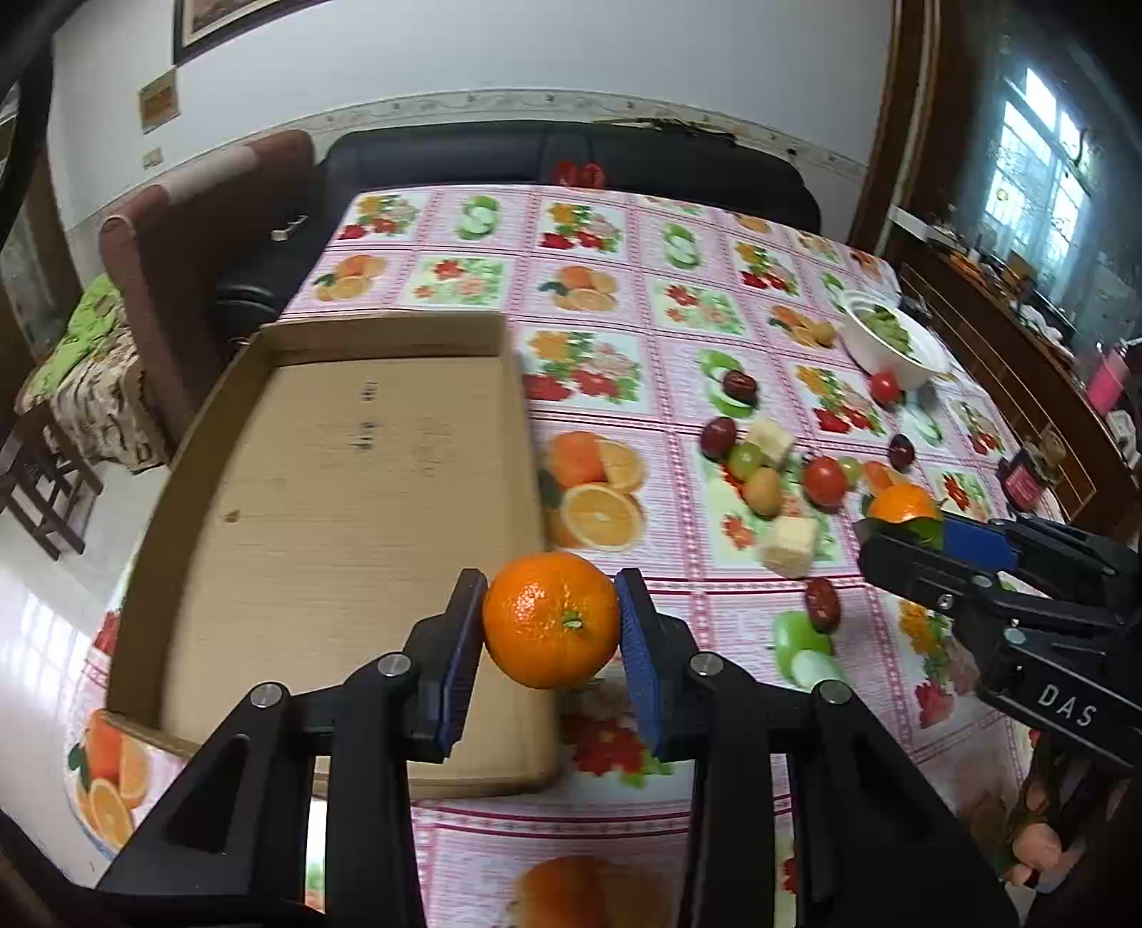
To focus on the tomato located at (822, 481) instead of the orange located at (549, 607), should a photographer set the lens nearer or farther?
farther
Which wording, farther from or closer to, turns 'the tomato located at (822, 481) is ___ the lens than the orange located at (549, 607)' into a correct statement?
farther from
If the white bowl located at (866, 346) swapped spots with whatever lies at the centre of the frame, would the centre item head right or left?
right
Which has fewer pixel columns between it and the image's right edge: the tomato located at (822, 481) or the orange located at (549, 607)?
the tomato
With x increasing rightward, is the step dx from the image centre to the tomato located at (822, 481) positive?
yes
